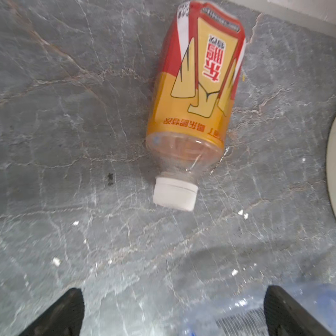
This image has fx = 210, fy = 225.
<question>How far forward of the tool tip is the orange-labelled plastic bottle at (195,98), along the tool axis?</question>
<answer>81 mm</answer>
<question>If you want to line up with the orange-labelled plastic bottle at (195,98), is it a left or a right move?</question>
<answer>right</answer>
